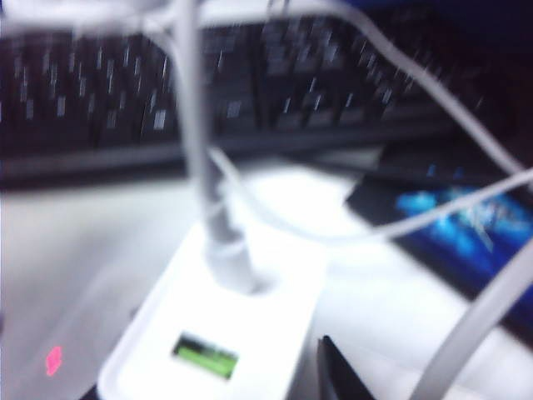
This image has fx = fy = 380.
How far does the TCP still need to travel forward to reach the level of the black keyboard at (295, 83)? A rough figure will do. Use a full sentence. The black keyboard lies ahead of the gripper tips, along the gripper axis, by 185 mm.
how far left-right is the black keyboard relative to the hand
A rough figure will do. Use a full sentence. The side offset from the fingertips to the black keyboard works out to 20 mm right.
